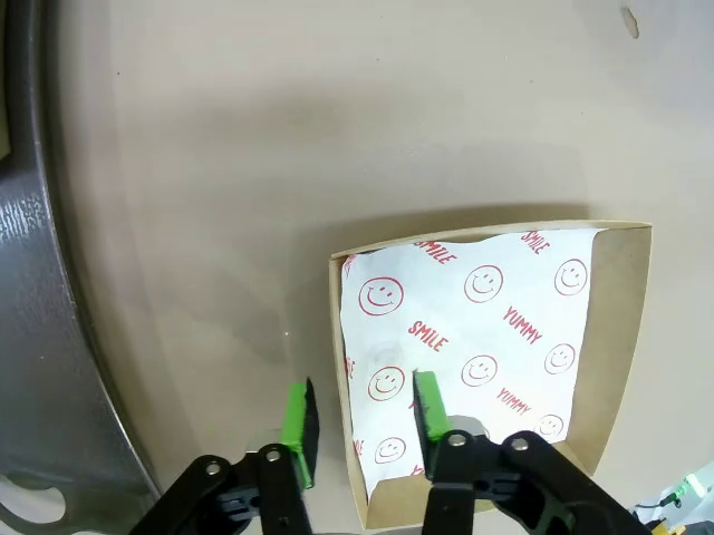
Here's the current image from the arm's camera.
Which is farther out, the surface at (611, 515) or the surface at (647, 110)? the surface at (647, 110)
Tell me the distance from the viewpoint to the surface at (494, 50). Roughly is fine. about 14 centimeters
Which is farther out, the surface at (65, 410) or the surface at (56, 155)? the surface at (65, 410)
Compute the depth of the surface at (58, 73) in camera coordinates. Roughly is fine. about 13 centimeters
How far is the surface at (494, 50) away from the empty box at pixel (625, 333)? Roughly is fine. about 14 centimeters
